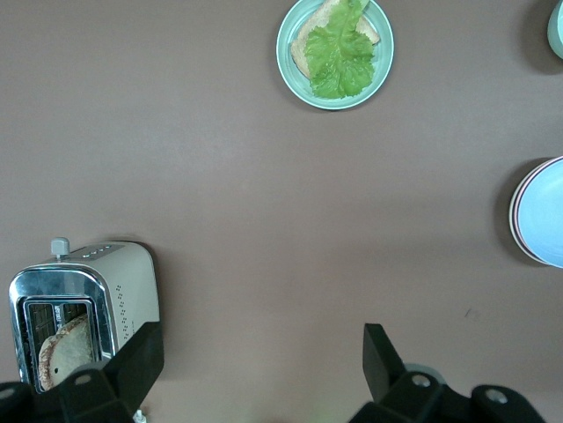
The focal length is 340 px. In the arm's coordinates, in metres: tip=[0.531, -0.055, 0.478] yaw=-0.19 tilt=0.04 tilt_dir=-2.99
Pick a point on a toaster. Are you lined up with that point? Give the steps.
Toaster: pixel (100, 284)
Going straight down, the gripper lands at: (288, 222)
Gap right in the image ≈ -0.268 m
Gap up in the image ≈ -0.064 m
Image right, in the arm's axes = (cos(yaw), sin(yaw)) = (cos(-0.19), sin(-0.19)) = (0.982, -0.189)
Image up, in the arm's axes = (-sin(yaw), cos(yaw)) = (0.189, 0.982)
Move = gap right × image right + gap up × image up = -0.268 × (0.982, -0.189) + (-0.064) × (0.189, 0.982) = (-0.275, -0.012) m
Target = tip + move = (0.531, -0.055) + (-0.275, -0.012) = (0.256, -0.067) m
Distance to move = √((-0.275)² + (-0.012)²) = 0.275 m
Lined up (within 0.02 m)? 0.275 ≥ 0.02, so no
